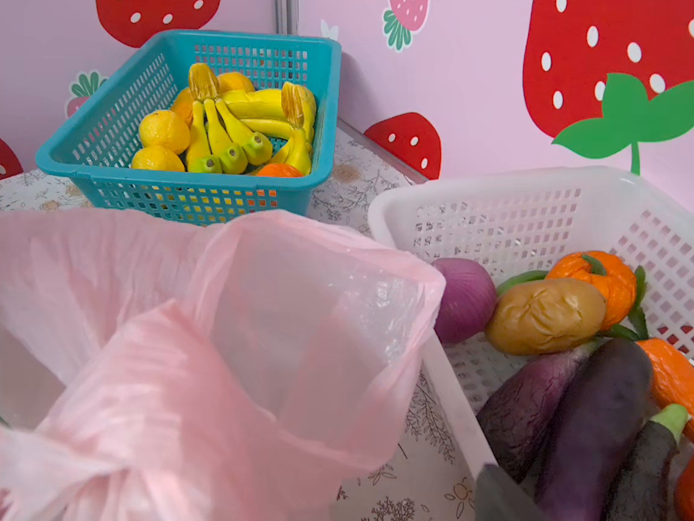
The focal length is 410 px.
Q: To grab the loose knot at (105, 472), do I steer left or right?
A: left
